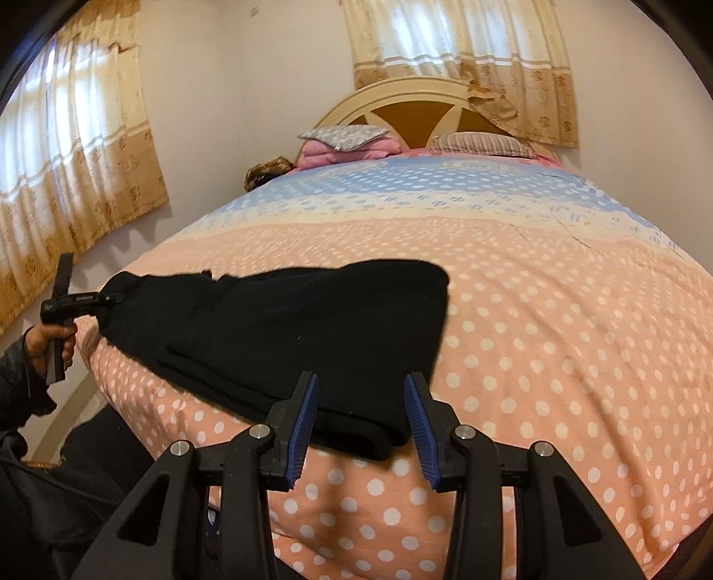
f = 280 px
Question: So how far away from us is point <389, 162> in this picture?
Answer: 106.3cm

Question: Is point <559, 235> more in the foreground than point <352, 116>? Return a boolean.
Answer: true

Question: For point <196, 310> and point <324, 484>, how much farther from the camera is the first?
Answer: 12.0cm

Question: Point <456, 295> and point <444, 211>: which one is nearer to the camera?
Answer: point <456, 295>

